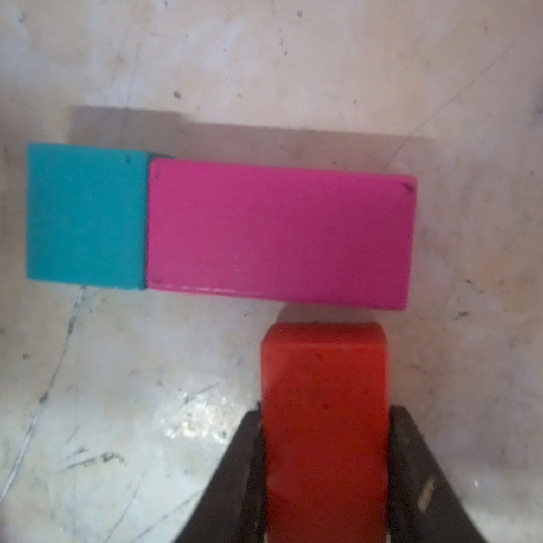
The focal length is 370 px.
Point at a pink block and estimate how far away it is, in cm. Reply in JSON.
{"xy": [284, 234], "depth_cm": 8.1}
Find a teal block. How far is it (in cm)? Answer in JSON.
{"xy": [85, 184], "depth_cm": 8.3}
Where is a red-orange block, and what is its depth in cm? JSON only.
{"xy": [324, 363], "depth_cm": 8.2}
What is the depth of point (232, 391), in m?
0.101
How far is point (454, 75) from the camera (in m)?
0.091
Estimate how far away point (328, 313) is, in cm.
9.7
